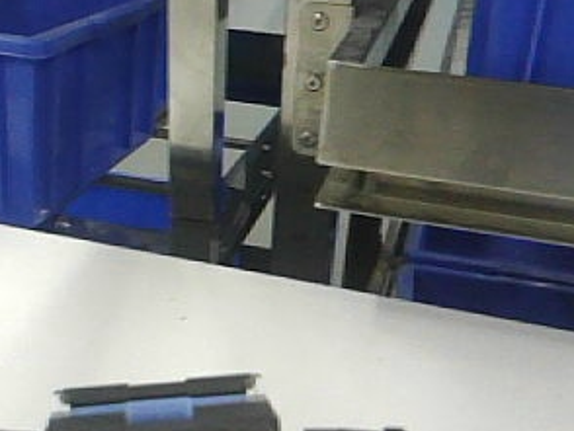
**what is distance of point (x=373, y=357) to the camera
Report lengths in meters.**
About 0.650 m.

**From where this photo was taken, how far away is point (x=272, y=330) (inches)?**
About 26.2 in.

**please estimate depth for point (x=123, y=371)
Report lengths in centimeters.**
About 61.9 cm.

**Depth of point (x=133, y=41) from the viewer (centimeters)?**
About 97.8 cm.

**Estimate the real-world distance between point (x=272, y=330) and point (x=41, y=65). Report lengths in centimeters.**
About 30.2 cm.

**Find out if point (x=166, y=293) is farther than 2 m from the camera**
No.

